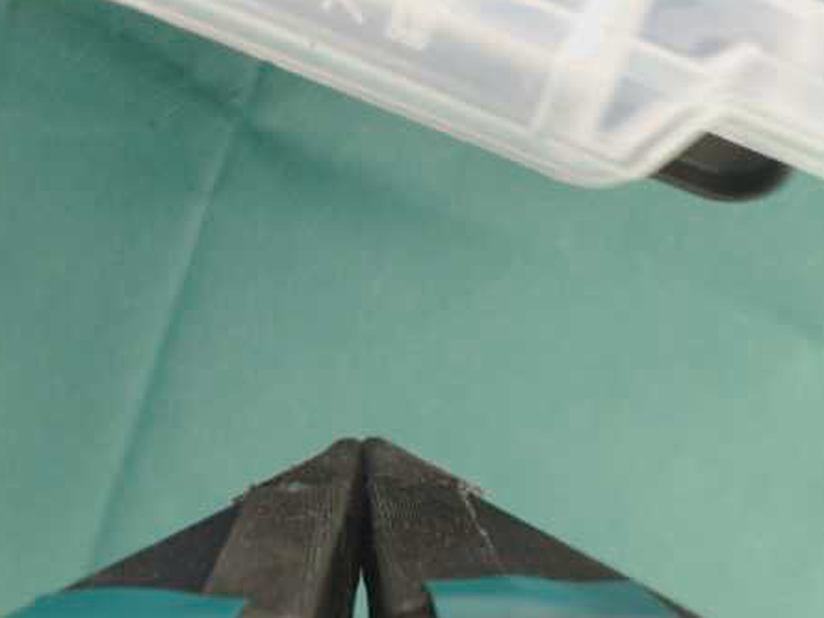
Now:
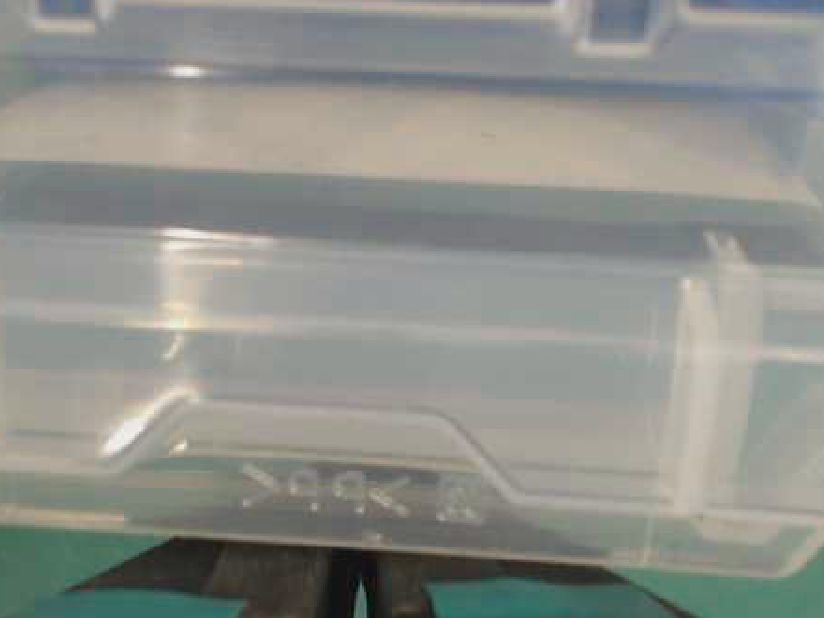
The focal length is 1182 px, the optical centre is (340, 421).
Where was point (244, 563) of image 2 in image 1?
on the gripper
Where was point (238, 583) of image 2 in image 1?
on the gripper
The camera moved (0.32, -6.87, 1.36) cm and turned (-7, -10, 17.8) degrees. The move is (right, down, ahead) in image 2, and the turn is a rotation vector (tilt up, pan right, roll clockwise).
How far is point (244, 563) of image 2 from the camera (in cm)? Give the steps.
Match in image 1: it moves with the camera, so can't triangulate
Estimated depth ≈ 10.0 cm
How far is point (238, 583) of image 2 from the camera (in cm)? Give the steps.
Match in image 1: it moves with the camera, so can't triangulate
Estimated depth ≈ 9.5 cm
